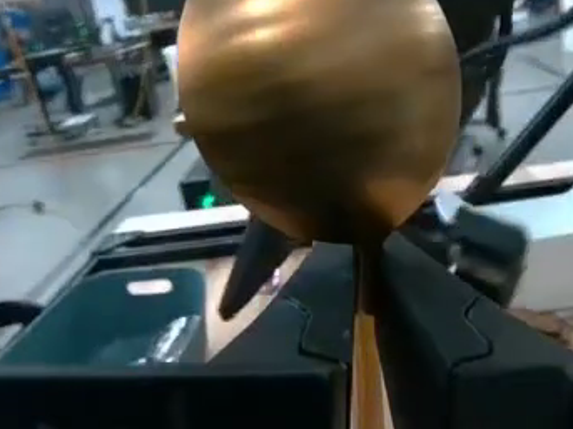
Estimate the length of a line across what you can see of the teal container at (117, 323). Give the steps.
True size ≈ 15.7 cm
Opposite edges: (31, 323), (205, 313)
Size in pixels = √((205 − 31)² + (323 − 313)²) = 174 px
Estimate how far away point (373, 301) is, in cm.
9.2
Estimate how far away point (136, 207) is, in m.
3.536
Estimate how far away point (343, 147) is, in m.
0.084
